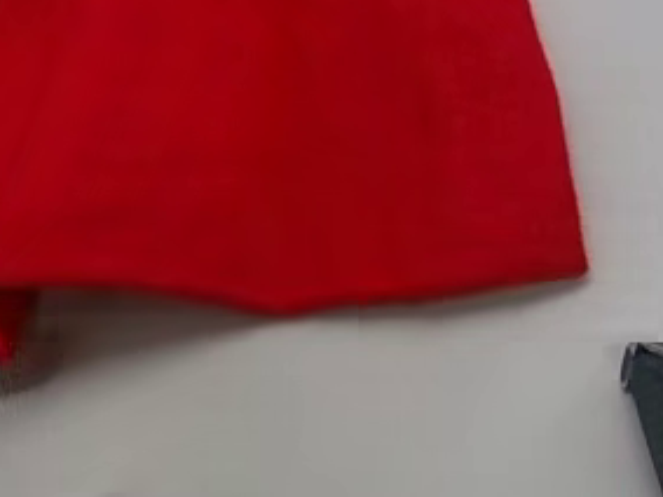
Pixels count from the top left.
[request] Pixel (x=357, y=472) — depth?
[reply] 4.2 inches
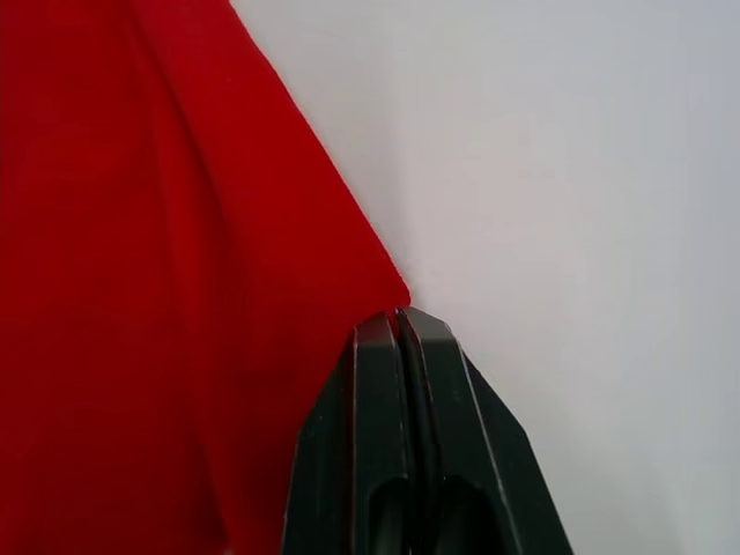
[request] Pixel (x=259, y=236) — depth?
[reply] 3.9 inches
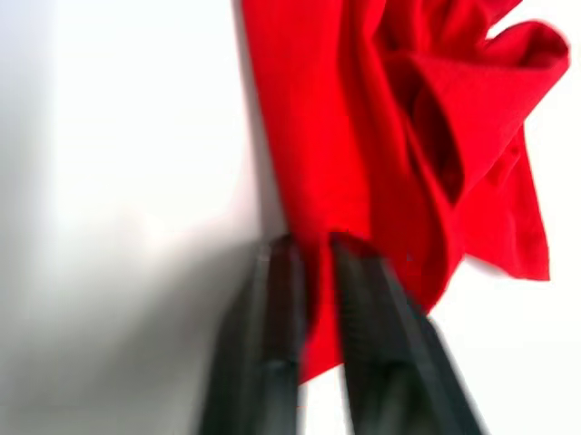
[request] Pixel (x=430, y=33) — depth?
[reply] 4.8 inches
